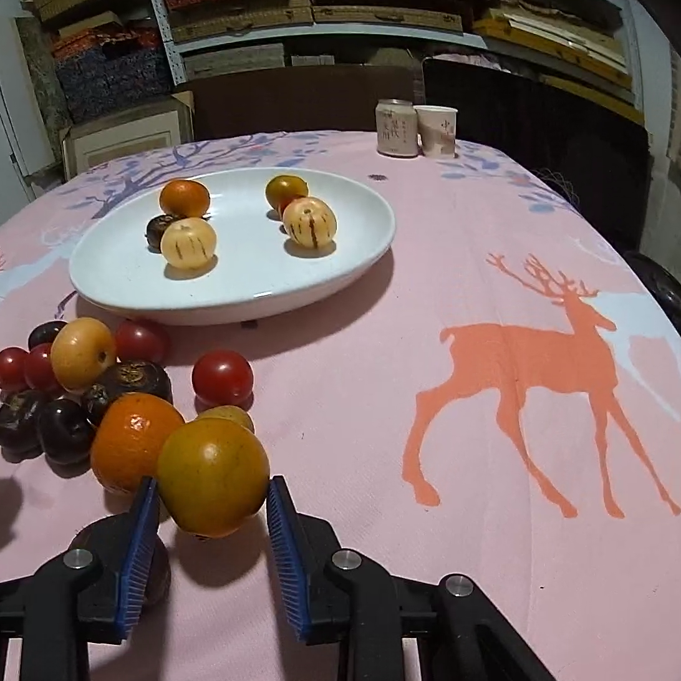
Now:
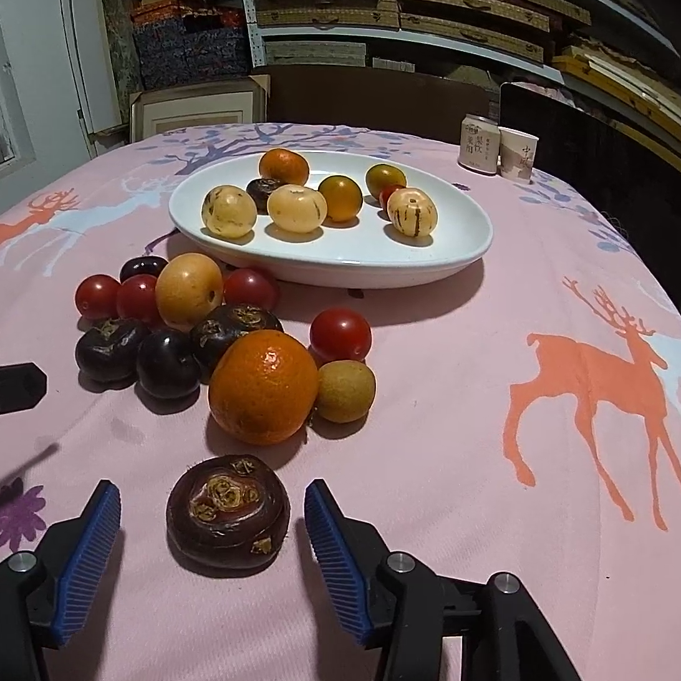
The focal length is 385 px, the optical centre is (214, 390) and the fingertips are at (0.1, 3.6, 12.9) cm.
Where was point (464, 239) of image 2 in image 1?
[365, 239]
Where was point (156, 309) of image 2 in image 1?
[54, 377]
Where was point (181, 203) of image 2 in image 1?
[78, 262]
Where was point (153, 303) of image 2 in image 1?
[52, 372]
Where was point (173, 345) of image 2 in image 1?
[64, 416]
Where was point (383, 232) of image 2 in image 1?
[282, 248]
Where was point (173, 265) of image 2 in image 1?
[62, 334]
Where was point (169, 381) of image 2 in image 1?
[67, 448]
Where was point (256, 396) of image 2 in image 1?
[121, 463]
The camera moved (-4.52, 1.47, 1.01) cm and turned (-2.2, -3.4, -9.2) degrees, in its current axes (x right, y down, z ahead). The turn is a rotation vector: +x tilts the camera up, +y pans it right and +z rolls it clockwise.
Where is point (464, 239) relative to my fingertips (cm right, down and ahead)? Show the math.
In image 1: (365, 239)
Lens distortion: too large to triangulate
Estimated depth ≈ 23.1 cm
Right of the camera ≈ 19.0 cm
Down from the camera ≈ -11.5 cm
Offset = (right, down, depth) − fingertips = (19.0, -11.5, 23.1) − (0.1, 3.6, 12.9) = (18.9, -15.1, 10.2) cm
Is that point where the fingertips would close? no
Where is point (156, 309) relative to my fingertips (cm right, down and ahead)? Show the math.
In image 1: (54, 377)
Lens distortion: too large to triangulate
Estimated depth ≈ 21.0 cm
Right of the camera ≈ -3.3 cm
Down from the camera ≈ -4.5 cm
Offset = (right, down, depth) − fingertips = (-3.3, -4.5, 21.0) − (0.1, 3.6, 12.9) = (-3.4, -8.1, 8.1) cm
Is that point where the fingertips would close? no
